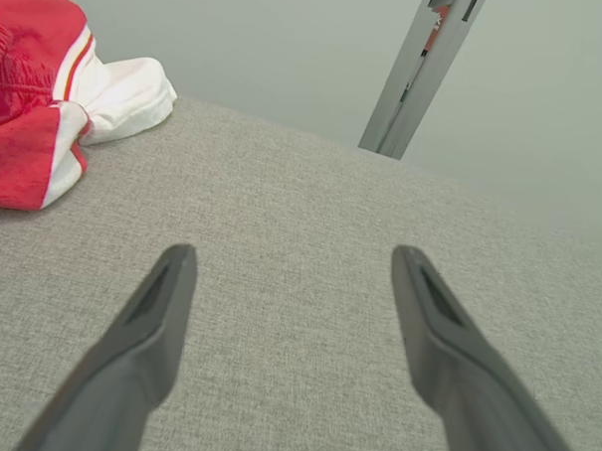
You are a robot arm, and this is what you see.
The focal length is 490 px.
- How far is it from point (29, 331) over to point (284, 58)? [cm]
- It comes to 58 cm.
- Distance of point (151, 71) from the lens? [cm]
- It's 37 cm away.
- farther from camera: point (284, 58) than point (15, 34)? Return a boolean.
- True
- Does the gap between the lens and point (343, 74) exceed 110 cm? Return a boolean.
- False
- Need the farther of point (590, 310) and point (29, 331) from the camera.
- That would be point (590, 310).
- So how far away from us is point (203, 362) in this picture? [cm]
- Roughly 21 cm from the viewpoint.
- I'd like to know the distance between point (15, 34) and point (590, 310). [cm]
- Roughly 43 cm.
